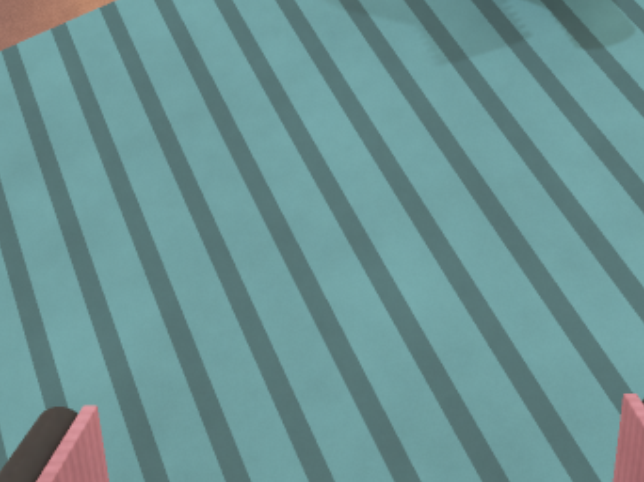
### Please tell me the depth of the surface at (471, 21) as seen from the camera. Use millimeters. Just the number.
361

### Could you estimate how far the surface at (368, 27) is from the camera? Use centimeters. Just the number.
37.2

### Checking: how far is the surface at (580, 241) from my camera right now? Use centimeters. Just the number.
29.3

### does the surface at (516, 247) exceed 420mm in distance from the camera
No.

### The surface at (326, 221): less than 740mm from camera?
Yes.

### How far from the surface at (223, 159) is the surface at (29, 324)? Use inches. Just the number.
4.0

